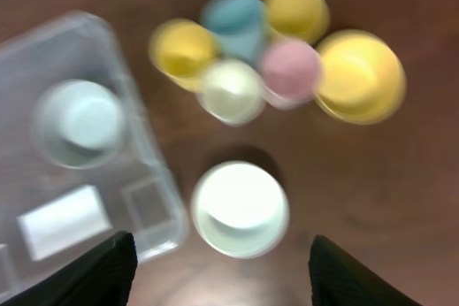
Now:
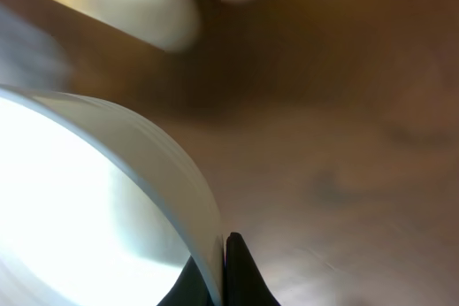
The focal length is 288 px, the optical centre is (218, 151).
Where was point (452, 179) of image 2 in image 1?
[368, 244]
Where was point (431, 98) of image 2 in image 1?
[368, 196]
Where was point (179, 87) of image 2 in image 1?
[218, 145]
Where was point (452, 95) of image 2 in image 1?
[378, 198]
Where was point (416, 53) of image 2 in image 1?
[366, 169]
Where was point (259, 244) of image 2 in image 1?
[251, 263]
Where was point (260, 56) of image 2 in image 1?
[279, 141]
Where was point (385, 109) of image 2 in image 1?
[343, 196]
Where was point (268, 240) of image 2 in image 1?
[258, 262]
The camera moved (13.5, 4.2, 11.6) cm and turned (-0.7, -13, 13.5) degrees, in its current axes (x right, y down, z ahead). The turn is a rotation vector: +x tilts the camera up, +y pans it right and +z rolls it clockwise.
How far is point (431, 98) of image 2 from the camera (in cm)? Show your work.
Match in image 1: (368, 196)
Lens distortion: small
With the camera's turn undone = (368, 196) rotated by (0.7, 13, -13.5) degrees = (471, 149)
Parallax in y = 149 - 98 = 51 px
Pixels from centre = 149 - 151 = -2 px
Depth = (focal length * move down - pixels from centre * move ahead) / parallax = (288 * 4.2 - (-2) * 11.6) / 51 = (1209.6 - (-23.2)) / 51 = 1232.8 / 51 = 24.2 cm
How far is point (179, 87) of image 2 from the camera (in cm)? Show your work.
Match in image 1: (218, 145)
Lens distortion: small
With the camera's turn undone = (218, 145) rotated by (0.7, 13, -13.5) degrees = (282, 134)
Parallax in x = 282 - 179 = 103 px
Pixels from centre = 282 - 218 = 64 px
Depth = (focal length * move right - pixels from centre * move ahead) / parallax = (288 * 13.5 - 64 * 11.6) / 103 = (3888 - 742.4) / 103 = 3145.6 / 103 = 30.5 cm
